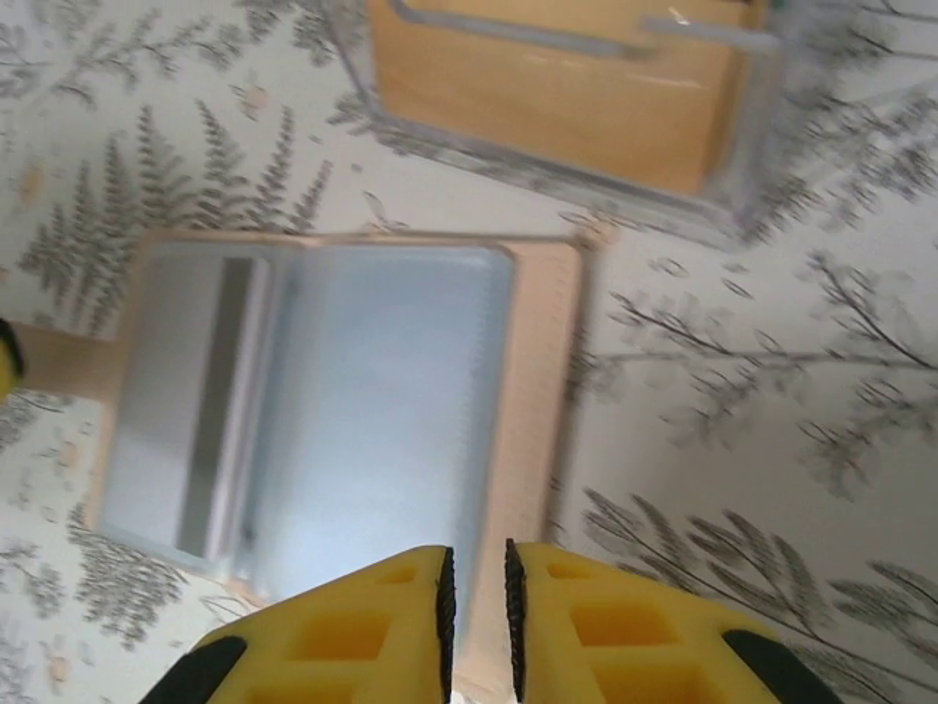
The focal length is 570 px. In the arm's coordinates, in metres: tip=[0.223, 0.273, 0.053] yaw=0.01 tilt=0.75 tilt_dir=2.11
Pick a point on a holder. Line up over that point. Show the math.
Holder: pixel (381, 396)
Going straight down, the gripper lands at: (555, 539)
Offset right in the image ≈ -0.040 m
Offset up in the image ≈ 0.033 m
Image right, in the arm's axes = (cos(yaw), sin(yaw)) = (cos(0.01), sin(0.01)) = (1.000, 0.010)
Image up, in the arm's axes = (-sin(yaw), cos(yaw)) = (-0.010, 1.000)
Move = offset right · image right + offset up · image up = -0.040 · (1.000, 0.010) + 0.033 · (-0.010, 1.000) = (-0.040, 0.033) m
Target = tip + move = (0.223, 0.273) + (-0.040, 0.033) = (0.183, 0.306) m
Distance to move = √((-0.040)² + 0.033²) = 0.052 m
Lined up to begin with (within 0.02 m)? 0.052 ≥ 0.02, so no
